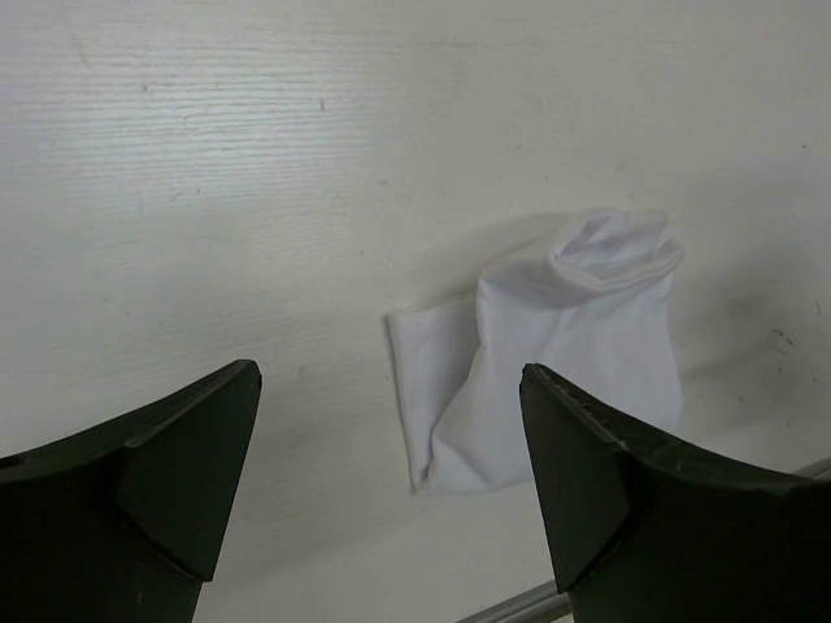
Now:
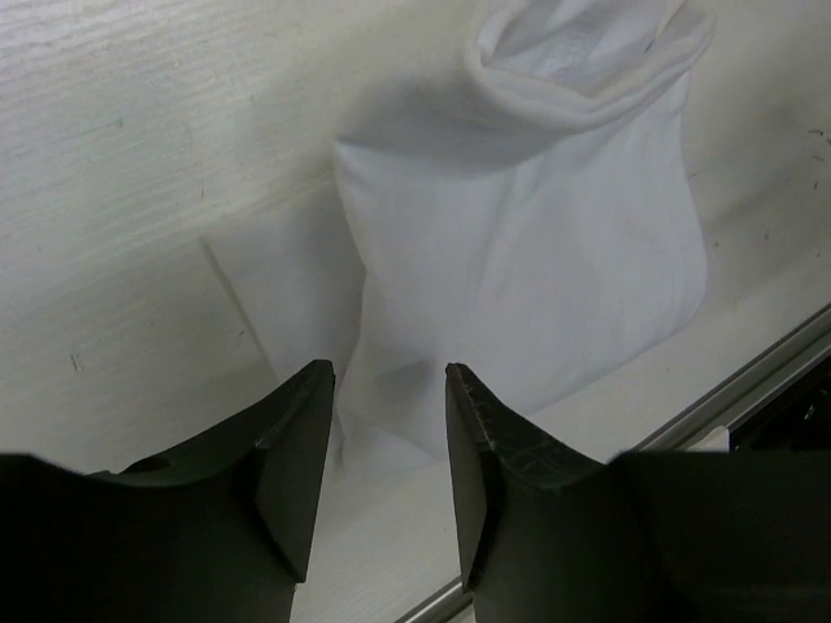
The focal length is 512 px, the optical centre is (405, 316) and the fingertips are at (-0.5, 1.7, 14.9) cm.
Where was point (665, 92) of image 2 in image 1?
[655, 284]
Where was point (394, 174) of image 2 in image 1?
[502, 301]
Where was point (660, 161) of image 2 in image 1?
[651, 326]
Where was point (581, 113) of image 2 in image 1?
[597, 287]
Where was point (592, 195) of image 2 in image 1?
[607, 337]
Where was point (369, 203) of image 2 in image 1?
[489, 312]
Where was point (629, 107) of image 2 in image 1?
[622, 288]
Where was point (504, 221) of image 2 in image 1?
[552, 339]
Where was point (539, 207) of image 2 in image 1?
[573, 336]
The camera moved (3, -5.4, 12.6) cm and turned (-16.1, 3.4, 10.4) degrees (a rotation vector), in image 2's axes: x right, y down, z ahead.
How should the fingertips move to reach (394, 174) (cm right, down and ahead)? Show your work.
Same point in image 1: (502, 301)
Lens distortion: small
Without the rotation = (502, 301) rotated by (16.1, -3.4, -10.4) degrees = (457, 138)
Disparity in x = 457 - 394 = 63 px
Pixels from centre = 457 - 405 = 52 px
Depth = (focal length * move right - pixels from centre * move ahead) / disparity = (512 * 3 - 52 * 12.6) / 63 = (1536 - 655.2) / 63 = 880.8 / 63 = 14.0 cm
Right of the camera = (x - centre x) * depth / focal length = (394 - 405) * 14.0 / 512 = -0.3 cm
Down from the camera = (y - centre y) * depth / focal length = (174 - 316) * 14.0 / 512 = -3.9 cm
Offset = (right, down, depth) - fingertips = (-0.3, -3.9, 14.0) - (-0.5, 1.7, 14.9) = (0.2, -5.6, -0.9) cm
If I closed now, would that point be between the fingertips? no
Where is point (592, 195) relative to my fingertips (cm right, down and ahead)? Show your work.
Same point in image 1: (607, 337)
Lens distortion: small
Without the rotation = (607, 337) rotated by (16.1, -3.4, -10.4) degrees = (567, 157)
Disparity in y = 157 - 195 = -38 px
Pixels from centre = 157 - 316 = -159 px
Depth = (focal length * move down - pixels from centre * move ahead) / disparity = (512 * (-5.4) - (-159) * 12.6) / (-38) = (-2764.8 - (-2003.4)) / (-38) = -761.4 / (-38) = 20.0 cm
Right of the camera = (x - centre x) * depth / focal length = (592 - 405) * 20.0 / 512 = 7.3 cm
Down from the camera = (y - centre y) * depth / focal length = (195 - 316) * 20.0 / 512 = -4.7 cm
Offset = (right, down, depth) - fingertips = (7.3, -4.7, 20.0) - (-0.5, 1.7, 14.9) = (7.8, -6.4, 5.1) cm
If I closed now, would that point be between the fingertips? no
